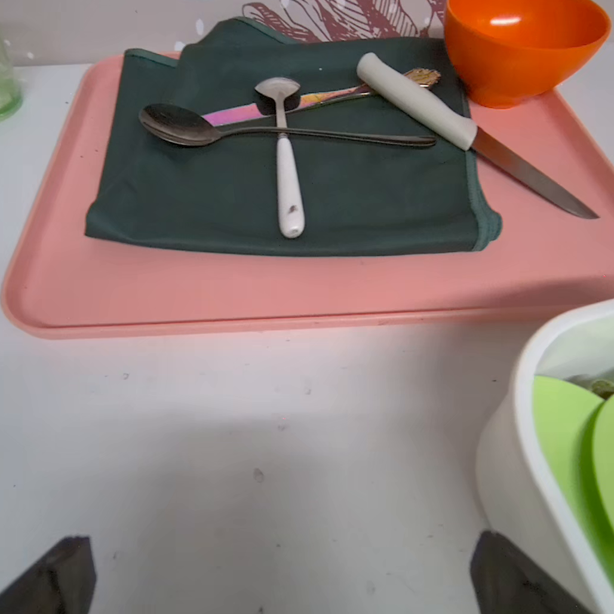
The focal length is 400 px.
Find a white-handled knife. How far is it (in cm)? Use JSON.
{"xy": [383, 79], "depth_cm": 31.2}
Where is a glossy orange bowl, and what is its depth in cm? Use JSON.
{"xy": [527, 29], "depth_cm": 32.2}
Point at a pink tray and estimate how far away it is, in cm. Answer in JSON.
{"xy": [81, 285], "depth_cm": 23.1}
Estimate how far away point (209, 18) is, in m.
0.38
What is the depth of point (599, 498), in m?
0.14
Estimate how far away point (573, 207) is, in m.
0.26
